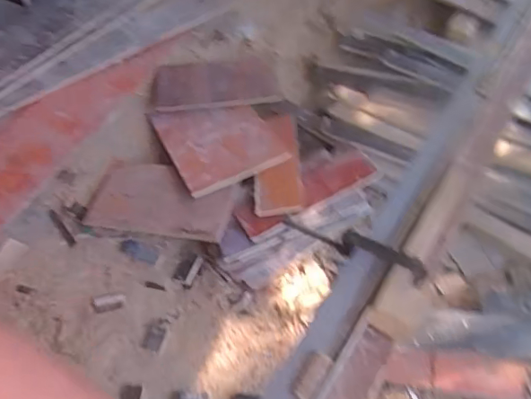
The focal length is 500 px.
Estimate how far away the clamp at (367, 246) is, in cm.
71.4
